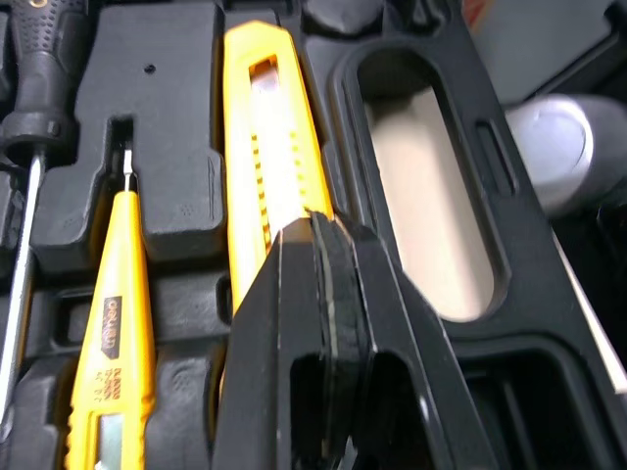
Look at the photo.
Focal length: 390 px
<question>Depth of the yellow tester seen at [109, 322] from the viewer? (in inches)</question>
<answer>3.3</answer>
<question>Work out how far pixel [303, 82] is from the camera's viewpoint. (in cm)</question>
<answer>11.7</answer>
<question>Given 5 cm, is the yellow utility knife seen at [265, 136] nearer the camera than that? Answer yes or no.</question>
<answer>no</answer>
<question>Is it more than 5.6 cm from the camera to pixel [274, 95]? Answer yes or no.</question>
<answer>yes</answer>
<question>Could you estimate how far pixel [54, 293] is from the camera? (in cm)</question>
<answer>9.8</answer>
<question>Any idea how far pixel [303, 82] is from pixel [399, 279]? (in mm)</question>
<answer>76</answer>
